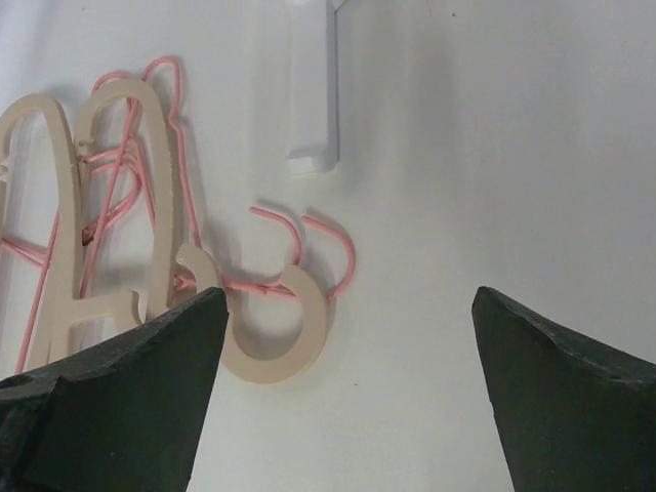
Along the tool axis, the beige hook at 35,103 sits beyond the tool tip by 26.4 cm.
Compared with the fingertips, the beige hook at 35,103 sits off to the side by 28.3 cm left.
